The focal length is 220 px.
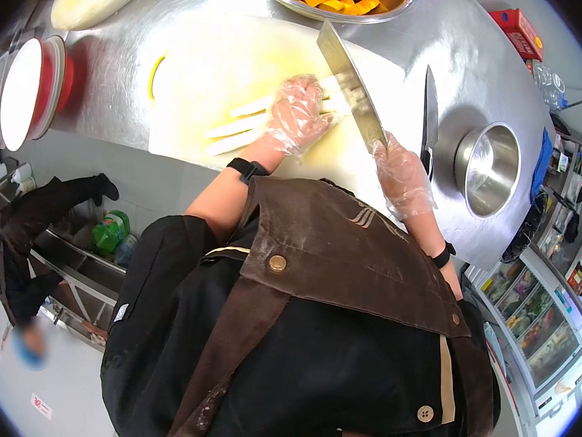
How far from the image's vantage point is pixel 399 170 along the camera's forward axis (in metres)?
0.263

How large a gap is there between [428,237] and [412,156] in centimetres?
11.4

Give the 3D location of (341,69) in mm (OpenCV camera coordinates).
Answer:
(90, -267, 329)

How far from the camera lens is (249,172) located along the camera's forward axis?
12.28 inches

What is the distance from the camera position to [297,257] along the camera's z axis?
167 mm

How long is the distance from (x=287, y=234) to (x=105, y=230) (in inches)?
63.52

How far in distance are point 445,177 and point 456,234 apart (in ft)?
0.785

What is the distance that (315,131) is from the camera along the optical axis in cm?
34.7

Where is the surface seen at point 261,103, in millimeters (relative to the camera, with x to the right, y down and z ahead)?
(-53, -207, 362)

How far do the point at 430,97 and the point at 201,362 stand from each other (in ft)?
1.914

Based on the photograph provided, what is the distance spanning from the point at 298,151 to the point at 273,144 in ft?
0.141

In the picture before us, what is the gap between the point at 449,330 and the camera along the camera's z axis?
14.3 centimetres

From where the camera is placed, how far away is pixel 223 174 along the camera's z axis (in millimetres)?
312

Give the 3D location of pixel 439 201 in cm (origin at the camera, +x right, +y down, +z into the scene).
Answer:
(41.5, -5.1, 52.5)

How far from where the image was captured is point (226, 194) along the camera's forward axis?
0.939 ft

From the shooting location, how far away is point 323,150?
434 mm

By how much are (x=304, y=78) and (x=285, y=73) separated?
0.216 ft

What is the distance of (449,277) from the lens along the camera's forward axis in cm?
26.6
